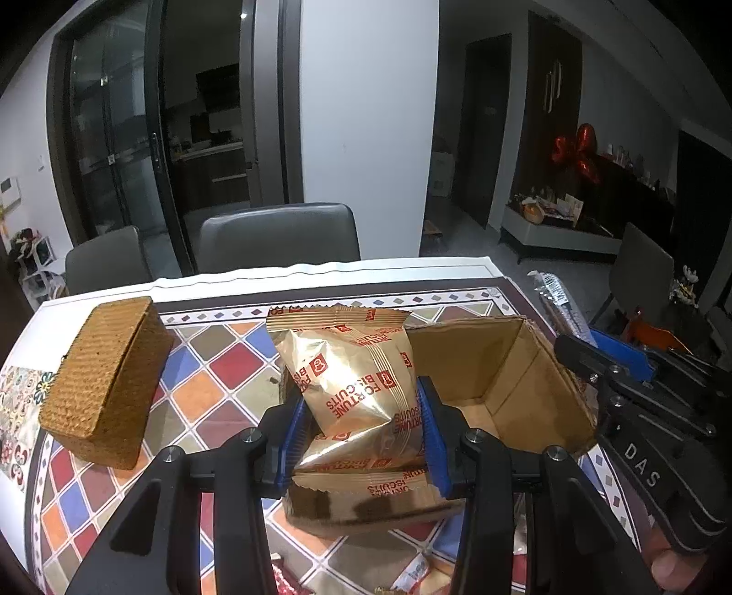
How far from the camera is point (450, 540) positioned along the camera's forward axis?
0.206 metres

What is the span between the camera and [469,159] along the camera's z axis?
269.6cm

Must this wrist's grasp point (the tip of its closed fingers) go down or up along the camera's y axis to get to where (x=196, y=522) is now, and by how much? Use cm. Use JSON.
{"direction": "down", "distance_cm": 2.5}

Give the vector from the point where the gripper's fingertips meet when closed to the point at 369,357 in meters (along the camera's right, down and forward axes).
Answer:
(0.003, -0.018, -0.029)

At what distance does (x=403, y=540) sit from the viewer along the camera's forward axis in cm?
21.1

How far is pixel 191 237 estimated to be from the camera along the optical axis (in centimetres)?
227.5

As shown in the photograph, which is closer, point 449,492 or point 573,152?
point 449,492

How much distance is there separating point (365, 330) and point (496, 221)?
2.715 meters

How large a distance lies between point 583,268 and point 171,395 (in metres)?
3.105

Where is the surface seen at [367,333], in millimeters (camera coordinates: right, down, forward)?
(2, 9, 114)

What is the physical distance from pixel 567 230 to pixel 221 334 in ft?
8.429

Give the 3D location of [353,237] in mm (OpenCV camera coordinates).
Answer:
(-20, -164, 612)

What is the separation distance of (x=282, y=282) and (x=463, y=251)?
1.973 meters

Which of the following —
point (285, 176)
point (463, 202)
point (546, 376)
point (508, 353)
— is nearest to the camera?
point (546, 376)

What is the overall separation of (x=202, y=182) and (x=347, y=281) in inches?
122.17

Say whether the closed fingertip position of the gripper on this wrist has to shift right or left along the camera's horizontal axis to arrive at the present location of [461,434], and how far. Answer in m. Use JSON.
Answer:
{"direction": "right", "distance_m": 0.031}

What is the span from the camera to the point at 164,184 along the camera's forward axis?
1079 mm

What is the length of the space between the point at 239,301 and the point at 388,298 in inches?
10.93

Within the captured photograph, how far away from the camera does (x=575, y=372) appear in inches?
4.56

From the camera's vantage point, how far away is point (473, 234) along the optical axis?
2.460 metres

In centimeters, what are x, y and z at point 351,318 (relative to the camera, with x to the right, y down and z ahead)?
(-0.5, 0.3, 11.9)

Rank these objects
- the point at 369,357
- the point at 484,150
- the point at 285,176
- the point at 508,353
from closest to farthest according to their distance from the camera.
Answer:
the point at 369,357, the point at 508,353, the point at 285,176, the point at 484,150

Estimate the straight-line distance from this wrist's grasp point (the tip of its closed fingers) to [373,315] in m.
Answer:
0.034

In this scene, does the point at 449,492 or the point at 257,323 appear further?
the point at 257,323

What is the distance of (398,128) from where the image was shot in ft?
3.432

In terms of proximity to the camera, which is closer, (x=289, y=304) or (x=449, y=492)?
(x=449, y=492)

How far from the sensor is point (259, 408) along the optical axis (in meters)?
0.328
